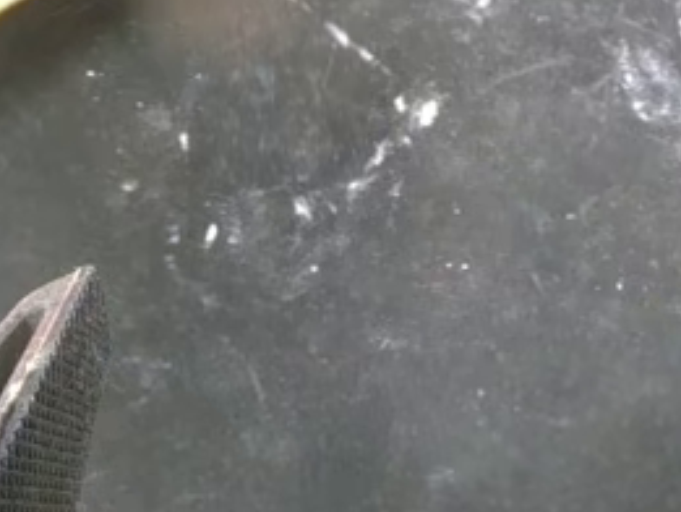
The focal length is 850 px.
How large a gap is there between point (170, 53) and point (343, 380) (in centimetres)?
11.1

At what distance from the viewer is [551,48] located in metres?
0.285

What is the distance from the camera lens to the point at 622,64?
29.0cm

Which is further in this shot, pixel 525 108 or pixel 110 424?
pixel 525 108

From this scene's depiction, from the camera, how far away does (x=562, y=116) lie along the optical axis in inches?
11.08

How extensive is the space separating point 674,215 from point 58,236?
0.647 ft

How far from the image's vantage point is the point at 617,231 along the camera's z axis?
0.278 m

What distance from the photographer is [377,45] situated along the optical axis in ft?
0.894

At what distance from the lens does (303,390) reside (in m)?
0.248

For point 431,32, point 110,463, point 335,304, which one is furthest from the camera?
point 431,32

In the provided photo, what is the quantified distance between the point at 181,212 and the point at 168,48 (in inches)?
1.98

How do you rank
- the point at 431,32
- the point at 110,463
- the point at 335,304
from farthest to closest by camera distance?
1. the point at 431,32
2. the point at 335,304
3. the point at 110,463

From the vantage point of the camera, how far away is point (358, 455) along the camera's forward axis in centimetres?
24.8

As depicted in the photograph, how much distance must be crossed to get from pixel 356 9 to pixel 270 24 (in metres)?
0.028

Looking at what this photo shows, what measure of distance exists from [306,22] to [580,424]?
6.02 inches

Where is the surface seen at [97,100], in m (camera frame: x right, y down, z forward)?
(-0.071, -0.045, 0.251)

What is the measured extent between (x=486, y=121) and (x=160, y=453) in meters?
0.145

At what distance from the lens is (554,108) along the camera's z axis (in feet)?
0.923

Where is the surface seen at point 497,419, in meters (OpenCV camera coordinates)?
(0.049, 0.051, 0.258)

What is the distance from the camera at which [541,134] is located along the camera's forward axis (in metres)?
0.279

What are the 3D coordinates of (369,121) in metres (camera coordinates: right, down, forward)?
(0.009, -0.042, 0.267)

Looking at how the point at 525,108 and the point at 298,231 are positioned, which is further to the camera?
the point at 525,108

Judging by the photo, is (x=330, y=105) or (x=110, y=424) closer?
(x=110, y=424)
